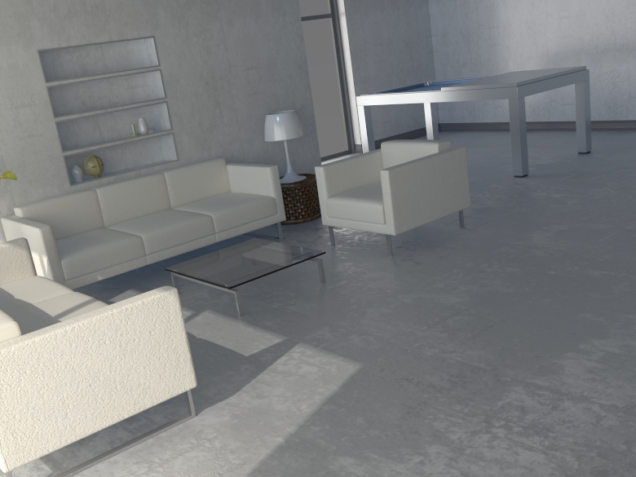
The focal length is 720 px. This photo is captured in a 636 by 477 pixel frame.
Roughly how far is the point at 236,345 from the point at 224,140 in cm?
286

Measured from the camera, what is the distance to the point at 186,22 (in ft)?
19.3

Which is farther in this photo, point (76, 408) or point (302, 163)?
point (302, 163)

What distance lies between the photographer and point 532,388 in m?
2.89

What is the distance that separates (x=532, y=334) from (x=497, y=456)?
40.7 inches

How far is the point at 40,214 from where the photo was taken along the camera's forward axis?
199 inches

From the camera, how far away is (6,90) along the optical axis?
5.05 metres

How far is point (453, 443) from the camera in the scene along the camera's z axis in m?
2.58

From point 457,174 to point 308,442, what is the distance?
287 centimetres

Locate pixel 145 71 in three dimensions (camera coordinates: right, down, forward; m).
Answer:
(-1.35, -1.31, 5.69)

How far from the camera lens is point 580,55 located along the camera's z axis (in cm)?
850

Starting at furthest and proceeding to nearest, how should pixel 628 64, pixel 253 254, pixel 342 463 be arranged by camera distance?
1. pixel 628 64
2. pixel 253 254
3. pixel 342 463

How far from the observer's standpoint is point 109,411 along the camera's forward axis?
2733 millimetres

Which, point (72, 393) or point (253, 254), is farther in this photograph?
point (253, 254)

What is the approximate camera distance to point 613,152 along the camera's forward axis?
23.7ft

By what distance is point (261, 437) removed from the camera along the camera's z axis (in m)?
2.81

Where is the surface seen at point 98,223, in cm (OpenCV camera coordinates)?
(-162, -11, 532)

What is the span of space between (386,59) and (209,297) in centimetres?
591

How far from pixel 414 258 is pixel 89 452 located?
255 centimetres

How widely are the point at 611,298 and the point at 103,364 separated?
249 centimetres

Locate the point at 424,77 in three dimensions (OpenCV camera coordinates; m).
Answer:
(1.47, -2.21, 10.07)

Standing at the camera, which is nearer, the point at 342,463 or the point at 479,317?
the point at 342,463

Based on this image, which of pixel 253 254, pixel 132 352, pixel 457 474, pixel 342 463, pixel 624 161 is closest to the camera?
pixel 457 474
